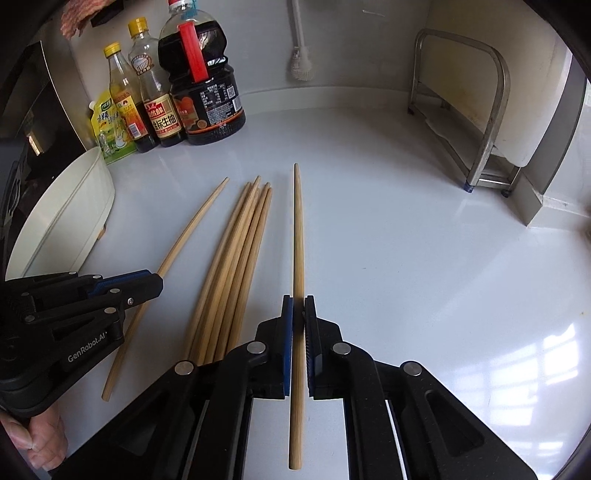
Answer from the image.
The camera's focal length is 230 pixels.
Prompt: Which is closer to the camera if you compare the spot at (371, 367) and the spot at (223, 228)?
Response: Looks like the spot at (371, 367).

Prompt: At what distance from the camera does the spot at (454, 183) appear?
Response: Its depth is about 207 millimetres.

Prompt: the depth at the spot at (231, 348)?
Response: Close to 135 millimetres.

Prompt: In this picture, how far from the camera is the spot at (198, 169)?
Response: Estimated at 266 millimetres.

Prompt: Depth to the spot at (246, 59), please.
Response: It's roughly 271 millimetres from the lens.

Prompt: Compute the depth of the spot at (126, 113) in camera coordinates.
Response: Its depth is about 259 millimetres.

